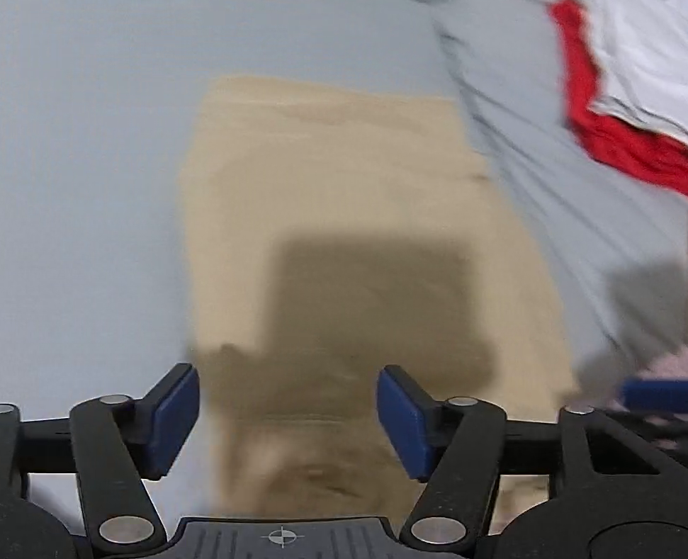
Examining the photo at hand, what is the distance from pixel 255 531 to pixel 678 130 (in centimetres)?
51.4

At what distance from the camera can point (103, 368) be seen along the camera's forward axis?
230 millimetres

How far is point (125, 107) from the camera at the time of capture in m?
0.329

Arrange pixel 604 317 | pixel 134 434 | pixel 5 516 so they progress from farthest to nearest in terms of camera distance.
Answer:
pixel 604 317 > pixel 134 434 > pixel 5 516

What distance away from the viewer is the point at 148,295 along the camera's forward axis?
10.19 inches

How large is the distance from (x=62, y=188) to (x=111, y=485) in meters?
0.258

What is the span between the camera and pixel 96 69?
0.345 m

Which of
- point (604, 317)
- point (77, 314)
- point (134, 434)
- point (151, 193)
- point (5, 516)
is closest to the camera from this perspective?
point (5, 516)

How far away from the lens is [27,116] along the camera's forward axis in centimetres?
29.6

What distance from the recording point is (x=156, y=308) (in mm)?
257

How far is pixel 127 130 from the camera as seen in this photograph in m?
0.316

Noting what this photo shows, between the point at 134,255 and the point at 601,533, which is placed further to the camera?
the point at 134,255

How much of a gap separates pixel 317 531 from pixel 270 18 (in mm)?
502

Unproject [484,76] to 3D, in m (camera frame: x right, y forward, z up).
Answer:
(0.162, 0.550, 0.224)

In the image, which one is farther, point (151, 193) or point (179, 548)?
point (151, 193)

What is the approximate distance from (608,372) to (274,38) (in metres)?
0.401

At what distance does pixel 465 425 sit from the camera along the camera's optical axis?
0.093m

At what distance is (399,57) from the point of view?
1.687 ft

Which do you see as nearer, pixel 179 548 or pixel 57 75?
pixel 179 548

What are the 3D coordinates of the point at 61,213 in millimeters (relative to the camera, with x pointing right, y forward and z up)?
(-157, 265, 36)

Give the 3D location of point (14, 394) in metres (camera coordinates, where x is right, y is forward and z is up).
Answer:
(-0.150, 0.205, -0.055)

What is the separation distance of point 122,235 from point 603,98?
42.3 cm

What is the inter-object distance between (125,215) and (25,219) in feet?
0.191
